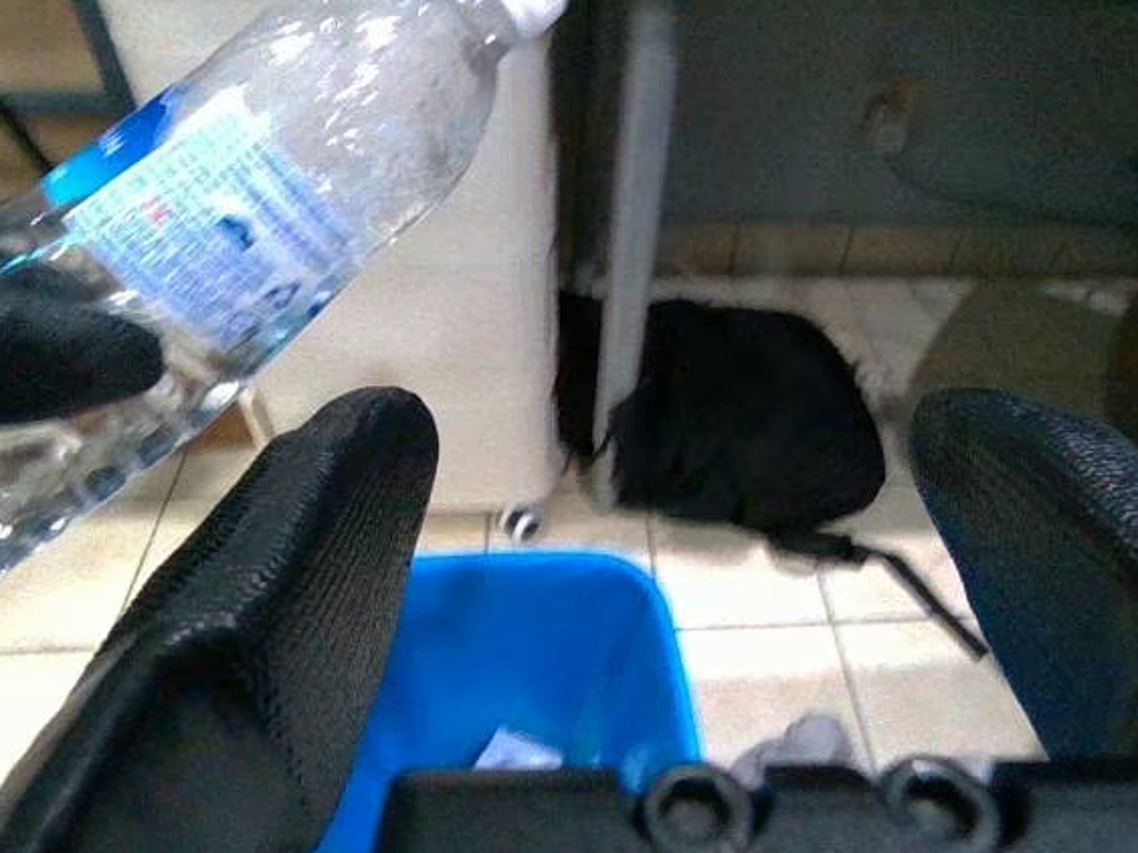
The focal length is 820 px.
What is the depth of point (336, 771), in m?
0.071
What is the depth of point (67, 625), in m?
0.818
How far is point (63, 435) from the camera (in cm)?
16.2
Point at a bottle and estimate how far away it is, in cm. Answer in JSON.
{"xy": [281, 148], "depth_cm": 16.7}
